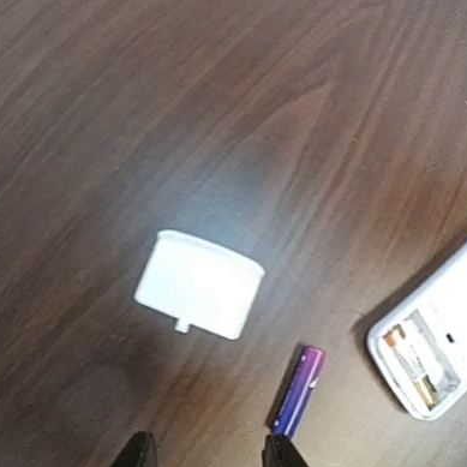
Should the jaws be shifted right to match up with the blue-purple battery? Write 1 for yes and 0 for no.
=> 1
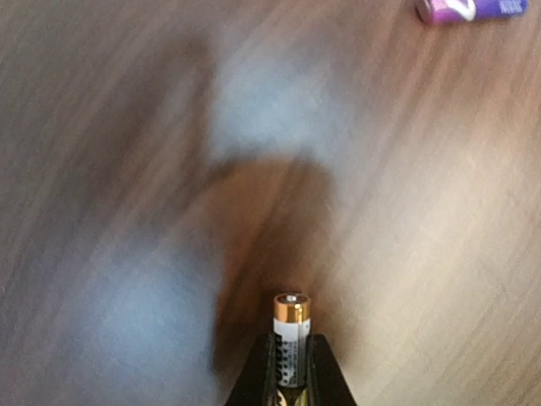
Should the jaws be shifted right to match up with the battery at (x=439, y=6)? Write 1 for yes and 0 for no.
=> 1
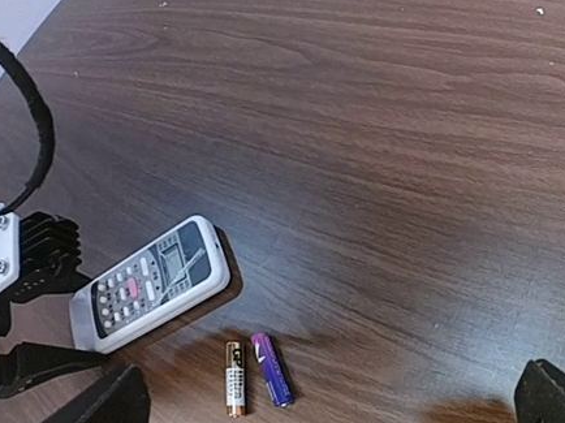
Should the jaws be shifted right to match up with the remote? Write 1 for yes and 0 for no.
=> 0
